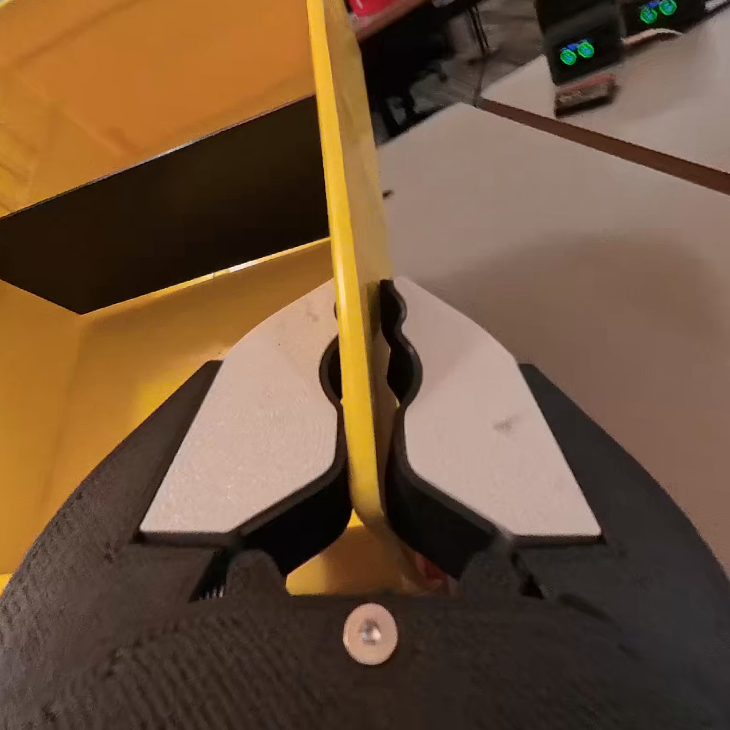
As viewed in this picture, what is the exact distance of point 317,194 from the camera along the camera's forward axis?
0.189m

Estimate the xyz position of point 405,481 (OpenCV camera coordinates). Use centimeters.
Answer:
(0.6, 1.7, 7.4)

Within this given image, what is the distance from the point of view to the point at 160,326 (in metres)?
0.239

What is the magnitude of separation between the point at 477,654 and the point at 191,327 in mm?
211

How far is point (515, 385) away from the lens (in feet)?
0.293

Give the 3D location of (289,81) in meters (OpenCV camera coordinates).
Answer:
(-0.046, -0.174, 0.261)

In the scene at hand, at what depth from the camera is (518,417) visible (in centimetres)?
8.3

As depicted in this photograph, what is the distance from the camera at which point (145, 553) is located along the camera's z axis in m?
0.065

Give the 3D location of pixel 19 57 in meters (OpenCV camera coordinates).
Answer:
(-0.190, -0.171, 0.238)

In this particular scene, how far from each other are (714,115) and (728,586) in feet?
1.354

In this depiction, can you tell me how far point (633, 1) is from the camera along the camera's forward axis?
17.42 inches

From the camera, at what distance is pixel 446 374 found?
0.302 ft

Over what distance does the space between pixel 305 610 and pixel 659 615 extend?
42mm

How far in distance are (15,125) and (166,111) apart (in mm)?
79

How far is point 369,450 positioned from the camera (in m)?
0.091

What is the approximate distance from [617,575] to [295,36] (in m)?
0.288

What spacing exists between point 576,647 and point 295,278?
19.0cm

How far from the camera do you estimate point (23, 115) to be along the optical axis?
0.800ft
